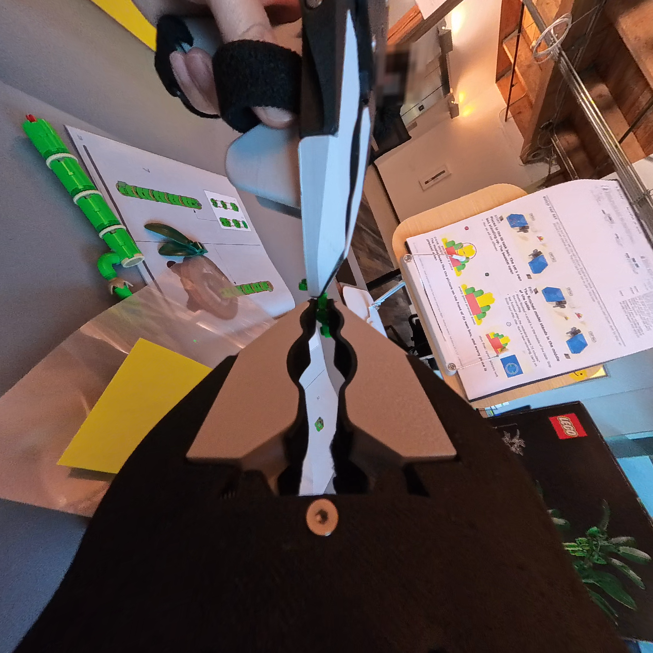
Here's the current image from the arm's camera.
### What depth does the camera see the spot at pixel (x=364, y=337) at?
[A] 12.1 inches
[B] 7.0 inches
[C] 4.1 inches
[C] 4.1 inches

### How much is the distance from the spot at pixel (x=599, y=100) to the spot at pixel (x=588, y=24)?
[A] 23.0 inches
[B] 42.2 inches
[B] 42.2 inches

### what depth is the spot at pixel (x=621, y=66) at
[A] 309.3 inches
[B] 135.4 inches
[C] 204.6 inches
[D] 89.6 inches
[B] 135.4 inches

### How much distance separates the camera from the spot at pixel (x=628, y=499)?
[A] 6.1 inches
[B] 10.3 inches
[B] 10.3 inches

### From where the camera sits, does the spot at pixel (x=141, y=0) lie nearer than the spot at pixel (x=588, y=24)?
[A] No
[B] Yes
[B] Yes

